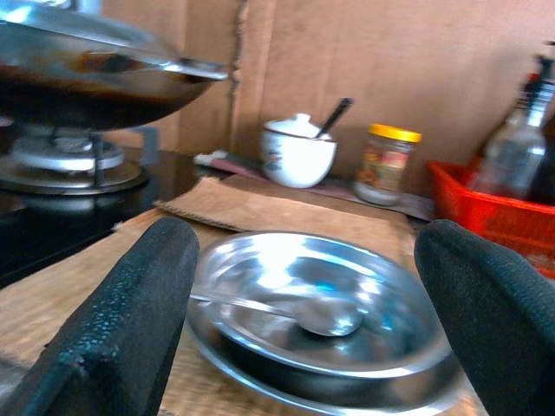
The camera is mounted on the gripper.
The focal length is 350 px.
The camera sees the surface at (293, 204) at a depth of 436 mm.
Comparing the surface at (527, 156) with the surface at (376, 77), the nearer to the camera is the surface at (527, 156).
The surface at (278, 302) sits 221 mm from the camera.
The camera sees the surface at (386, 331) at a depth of 200 mm.
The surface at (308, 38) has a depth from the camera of 580 mm.
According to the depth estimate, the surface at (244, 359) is 146 mm from the camera.
